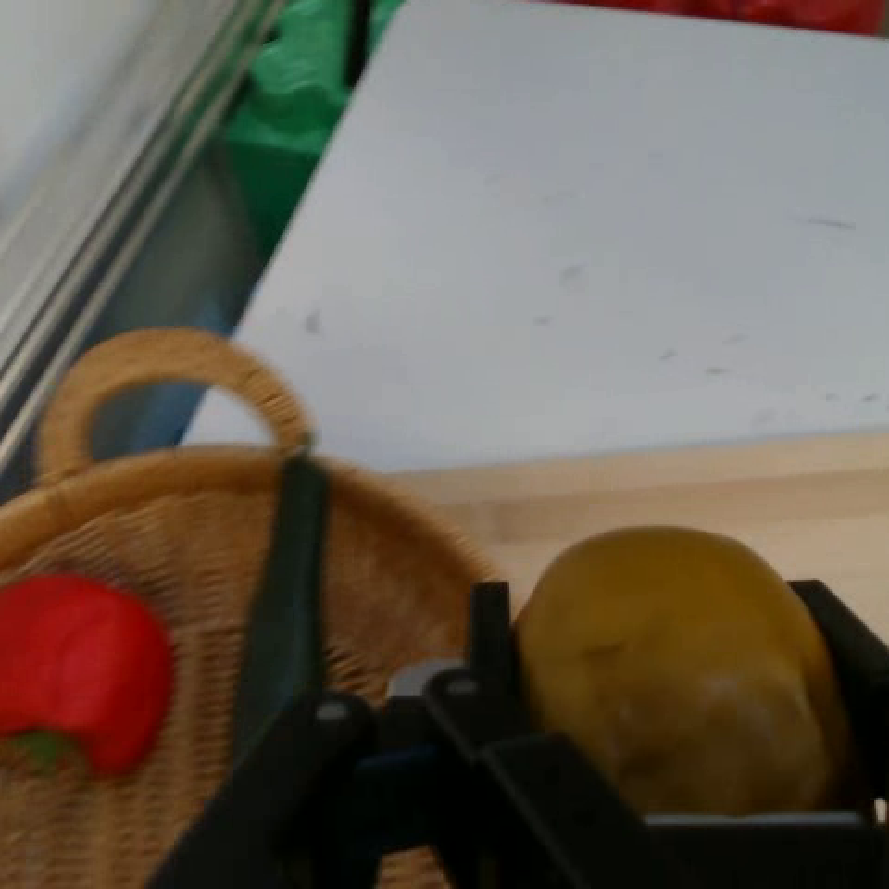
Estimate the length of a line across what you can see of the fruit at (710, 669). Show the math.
Real span: about 4.1 cm
Edges: (524, 679), (829, 663)
Span in pixels = sqrt((829 - 524)^2 + (679 - 663)^2) = 305 px
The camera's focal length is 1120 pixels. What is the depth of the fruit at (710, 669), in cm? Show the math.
Distance from the camera = focal length * real span / span in pixels = 1120 * 4.1 / 305 = 15.1 cm
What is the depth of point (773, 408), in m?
0.55
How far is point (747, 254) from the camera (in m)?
0.61
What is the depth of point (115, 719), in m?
0.41
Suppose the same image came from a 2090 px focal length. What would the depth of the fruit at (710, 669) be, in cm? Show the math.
Distance from the camera = focal length * real span / span in pixels = 2090 * 4.1 / 305 = 28.1 cm
